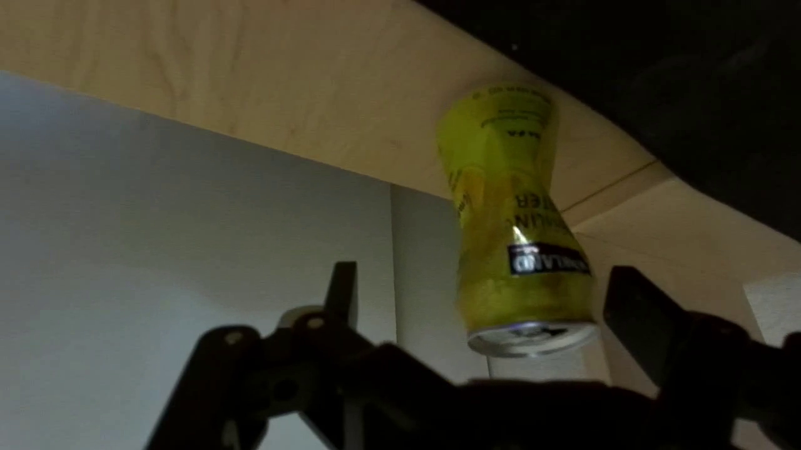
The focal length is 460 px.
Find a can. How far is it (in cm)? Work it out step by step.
Position in the image: (516, 188)
Edges: (481, 89), (539, 354)
Span in pixels = sqrt((539 - 481)**2 + (354 - 89)**2) = 271 px
Actual span ~ 12.3 cm
Depth = focal length * actual span / span in pixels = 460 * 12.3 / 271 = 20.9 cm
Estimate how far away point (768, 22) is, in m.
0.20
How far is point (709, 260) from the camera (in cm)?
41.3
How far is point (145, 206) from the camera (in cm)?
51.0
